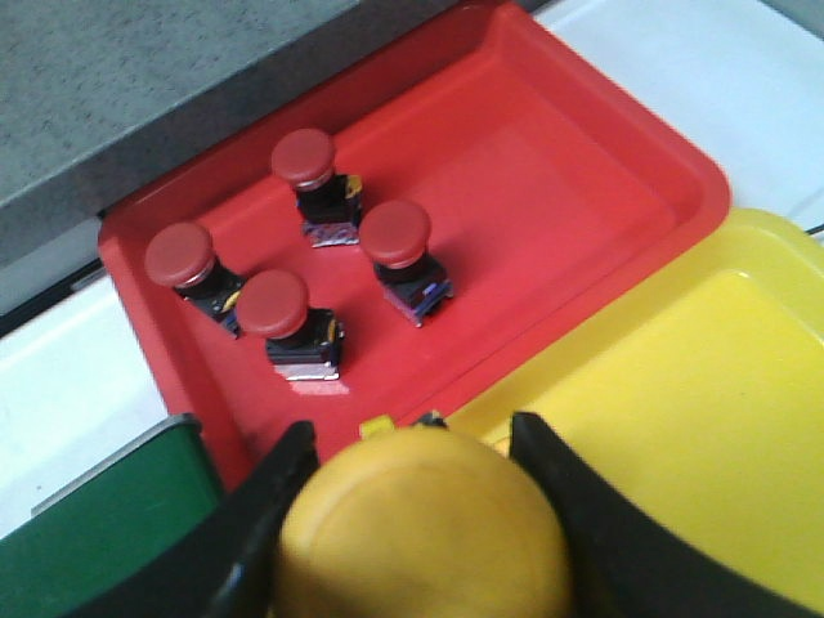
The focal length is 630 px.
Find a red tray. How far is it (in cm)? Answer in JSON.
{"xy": [559, 192], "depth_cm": 40.5}
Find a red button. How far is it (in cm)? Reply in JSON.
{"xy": [273, 301], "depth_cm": 31.4}
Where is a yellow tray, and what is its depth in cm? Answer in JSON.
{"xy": [685, 392], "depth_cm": 33.3}
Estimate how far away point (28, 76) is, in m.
0.413
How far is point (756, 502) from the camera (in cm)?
30.2
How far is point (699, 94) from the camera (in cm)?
42.7
